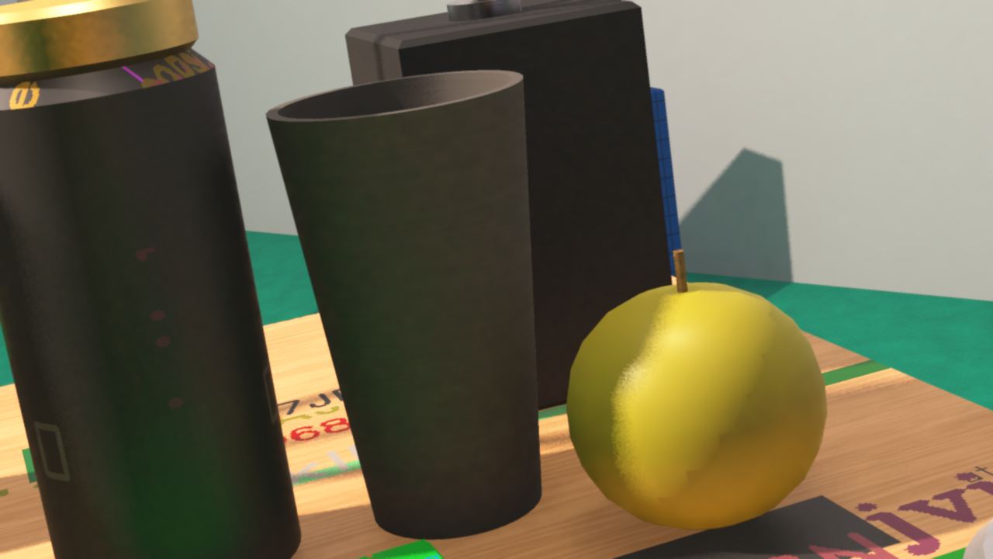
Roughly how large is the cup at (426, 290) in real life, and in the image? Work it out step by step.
Physical span ≈ 12.3 cm
Endpoints: (391, 79), (467, 536)
Span in the image = √((467 − 391)² + (536 − 79)²) = 463 px
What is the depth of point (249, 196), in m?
4.289
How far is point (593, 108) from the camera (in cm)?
46.0
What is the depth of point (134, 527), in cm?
35.6
